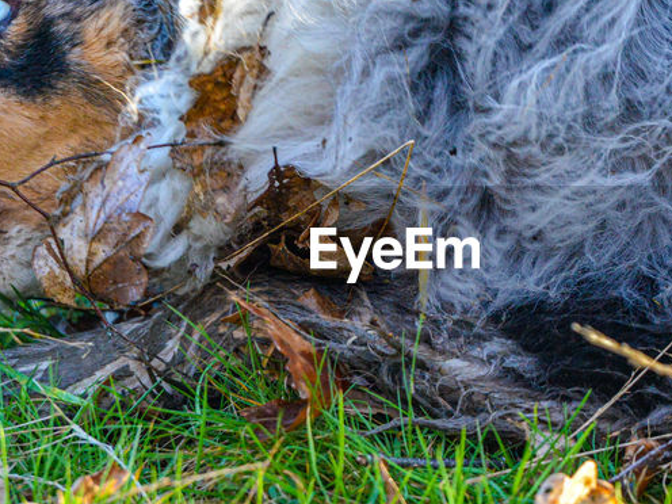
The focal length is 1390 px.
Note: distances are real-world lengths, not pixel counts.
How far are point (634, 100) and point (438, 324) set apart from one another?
1.89 feet

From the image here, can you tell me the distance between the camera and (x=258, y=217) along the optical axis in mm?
2837

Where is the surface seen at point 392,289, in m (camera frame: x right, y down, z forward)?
(0.11, 0.07, 2.81)

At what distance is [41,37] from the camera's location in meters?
2.91

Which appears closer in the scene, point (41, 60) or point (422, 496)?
point (422, 496)

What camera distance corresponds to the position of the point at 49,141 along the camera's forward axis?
115 inches

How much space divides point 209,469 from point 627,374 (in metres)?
0.77

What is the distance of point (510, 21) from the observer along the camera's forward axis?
8.52ft

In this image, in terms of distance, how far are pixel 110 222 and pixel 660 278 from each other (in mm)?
1082

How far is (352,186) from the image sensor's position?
2.76m

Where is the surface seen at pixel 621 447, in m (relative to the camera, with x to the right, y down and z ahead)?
(0.49, 0.34, 2.37)

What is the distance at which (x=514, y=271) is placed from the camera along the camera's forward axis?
105 inches

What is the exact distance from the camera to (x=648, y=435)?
2.42 m

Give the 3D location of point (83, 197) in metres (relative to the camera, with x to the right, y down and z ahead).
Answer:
(-0.50, -0.11, 2.89)

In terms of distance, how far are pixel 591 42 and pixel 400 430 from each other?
2.59ft

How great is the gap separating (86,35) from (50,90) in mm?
130

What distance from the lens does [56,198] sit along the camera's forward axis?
2.95 metres

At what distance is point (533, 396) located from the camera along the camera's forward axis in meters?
2.54

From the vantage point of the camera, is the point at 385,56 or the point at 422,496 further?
the point at 385,56

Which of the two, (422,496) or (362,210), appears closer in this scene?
(422,496)

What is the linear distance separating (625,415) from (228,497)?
72cm
